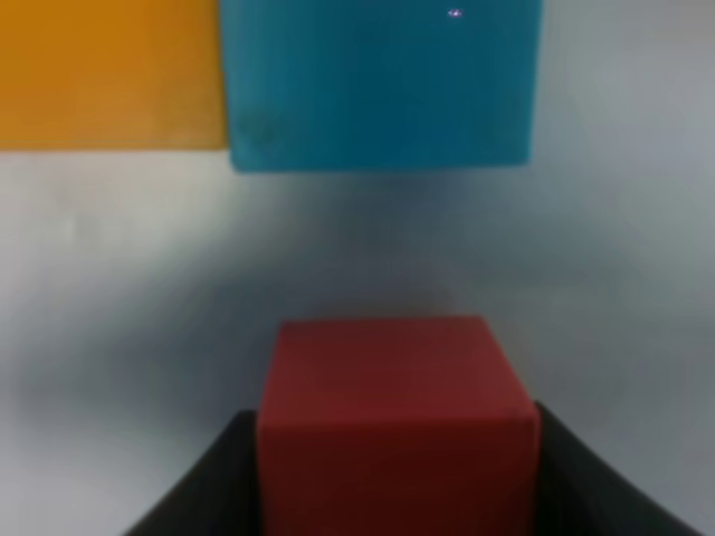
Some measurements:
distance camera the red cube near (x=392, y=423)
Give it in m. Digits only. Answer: 0.111
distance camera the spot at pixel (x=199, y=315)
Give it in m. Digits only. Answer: 0.146
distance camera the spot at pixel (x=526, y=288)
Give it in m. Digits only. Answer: 0.149
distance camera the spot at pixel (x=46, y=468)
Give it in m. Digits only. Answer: 0.152
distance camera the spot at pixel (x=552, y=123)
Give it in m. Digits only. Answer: 0.141
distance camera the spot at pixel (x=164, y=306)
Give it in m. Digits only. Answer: 0.144
